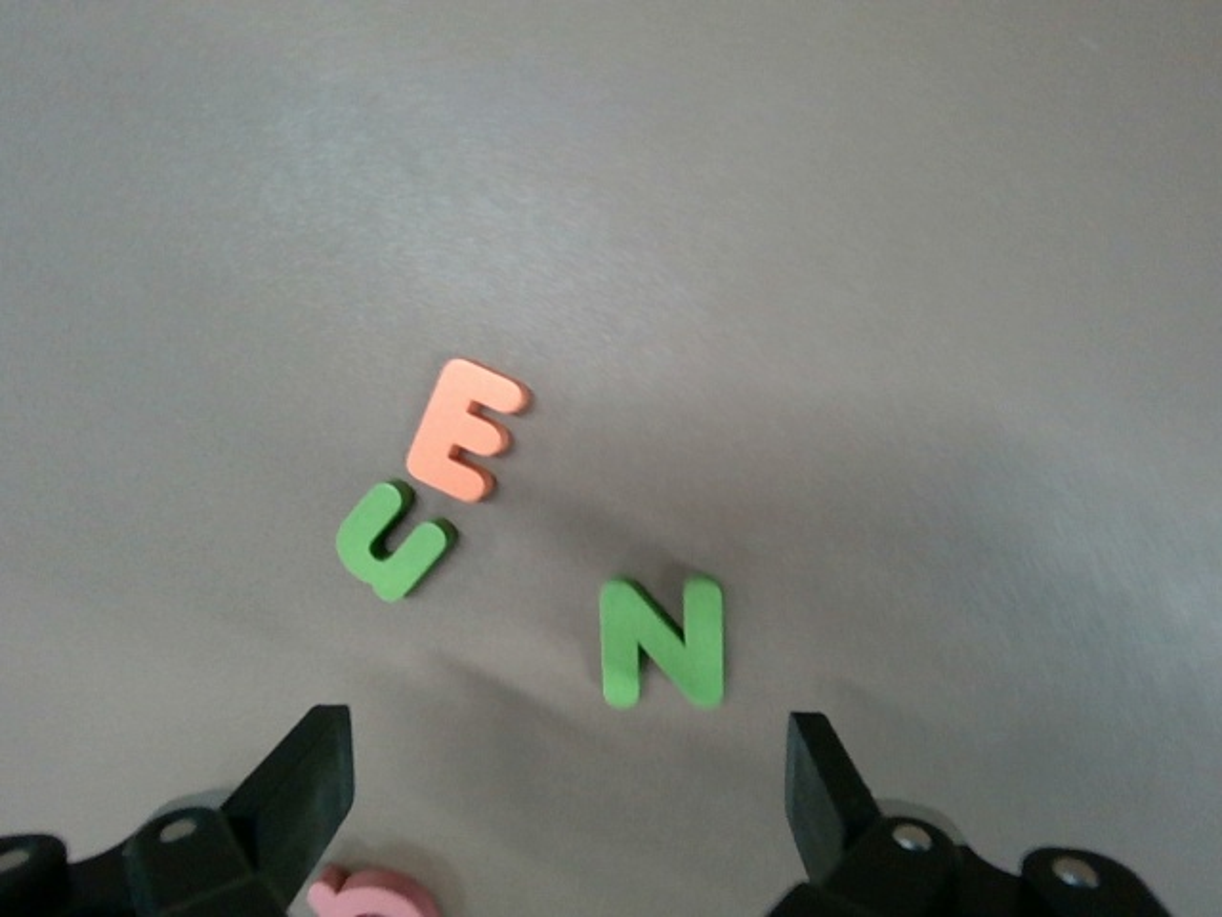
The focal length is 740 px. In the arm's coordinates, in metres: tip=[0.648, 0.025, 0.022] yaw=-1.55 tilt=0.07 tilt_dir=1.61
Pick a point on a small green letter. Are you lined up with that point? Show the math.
Small green letter: pixel (638, 629)
Going straight down, the gripper lands at: (583, 701)
Gap right in the picture ~ 0.015 m
Gap up in the picture ~ 0.022 m
Picture right, in the arm's axes = (cos(yaw), sin(yaw)) = (cos(-1.55), sin(-1.55)) = (0.021, -1.000)
Picture up, in the arm's axes = (-sin(yaw), cos(yaw)) = (1.000, 0.021)
Move = gap right * picture right + gap up * picture up = 0.015 * (0.021, -1.000) + 0.022 * (1.000, 0.021) = (0.022, -0.015) m
Goal = tip + move = (0.648, 0.025) + (0.022, -0.015) = (0.670, 0.010) m
Length of the move = sqrt(0.022**2 + (-0.015)**2) = 0.027 m
Lined up (within 0.02 m)? 0.027 >= 0.02, so no
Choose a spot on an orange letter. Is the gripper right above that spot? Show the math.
Orange letter: pixel (468, 386)
Going straight down, the gripper lands at: (583, 701)
Gap right in the picture ~ -0.023 m
Gap up in the picture ~ 0.081 m
Picture right, in the arm's axes = (cos(yaw), sin(yaw)) = (cos(-1.55), sin(-1.55)) = (0.021, -1.000)
Picture up, in the arm's axes = (-sin(yaw), cos(yaw)) = (1.000, 0.021)
Move = gap right * picture right + gap up * picture up = -0.023 * (0.021, -1.000) + 0.081 * (1.000, 0.021) = (0.081, 0.025) m
Goal = tip + move = (0.648, 0.025) + (0.081, 0.025) = (0.729, 0.050) m
Length of the move = sqrt(0.081**2 + 0.025**2) = 0.085 m
Lined up (within 0.02 m)? 0.085 >= 0.02, so no
